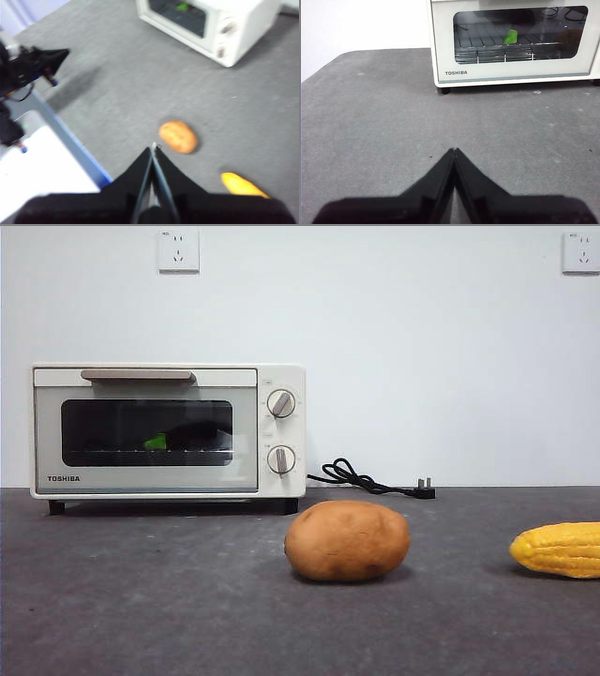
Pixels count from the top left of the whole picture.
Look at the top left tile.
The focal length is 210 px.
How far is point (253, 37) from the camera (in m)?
0.564
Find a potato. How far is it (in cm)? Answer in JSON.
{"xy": [177, 136], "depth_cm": 47.0}
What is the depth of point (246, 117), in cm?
53.5
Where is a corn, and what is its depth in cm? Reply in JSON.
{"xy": [242, 186], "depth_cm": 42.5}
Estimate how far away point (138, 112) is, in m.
0.575
